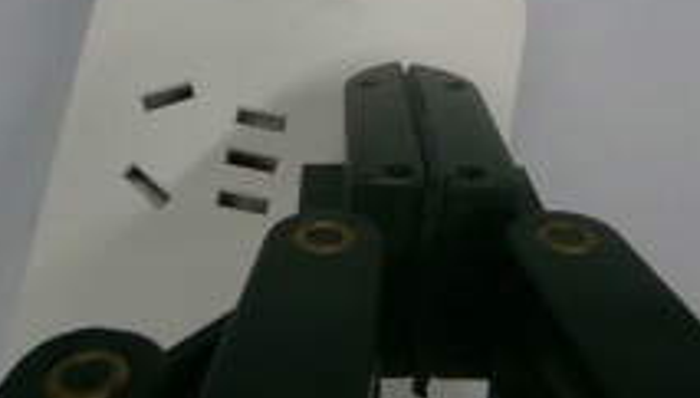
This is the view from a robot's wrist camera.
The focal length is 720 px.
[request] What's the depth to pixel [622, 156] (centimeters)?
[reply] 15.1
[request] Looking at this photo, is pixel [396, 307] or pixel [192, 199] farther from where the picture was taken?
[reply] pixel [192, 199]
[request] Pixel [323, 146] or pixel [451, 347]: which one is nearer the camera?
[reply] pixel [451, 347]
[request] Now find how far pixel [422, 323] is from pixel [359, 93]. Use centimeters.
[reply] 3.5
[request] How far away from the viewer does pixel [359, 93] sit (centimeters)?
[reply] 10.1
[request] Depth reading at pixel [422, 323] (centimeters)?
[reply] 8.3
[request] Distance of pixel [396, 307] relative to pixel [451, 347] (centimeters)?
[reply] 0.8
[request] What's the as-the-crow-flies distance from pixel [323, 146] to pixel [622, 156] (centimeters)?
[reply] 7.4
